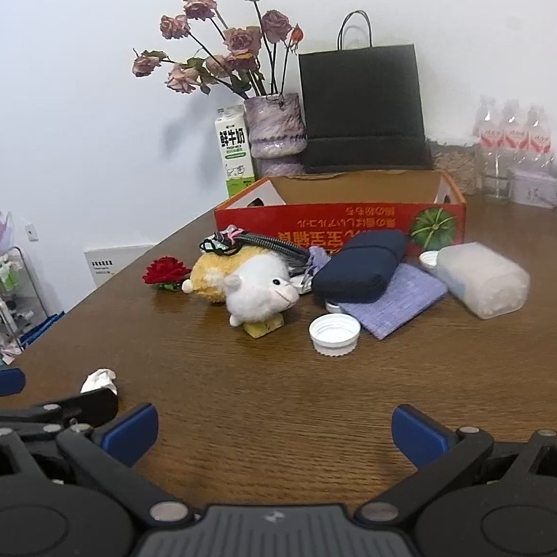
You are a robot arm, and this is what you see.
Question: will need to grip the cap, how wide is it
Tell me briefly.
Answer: 0.042 m or so.

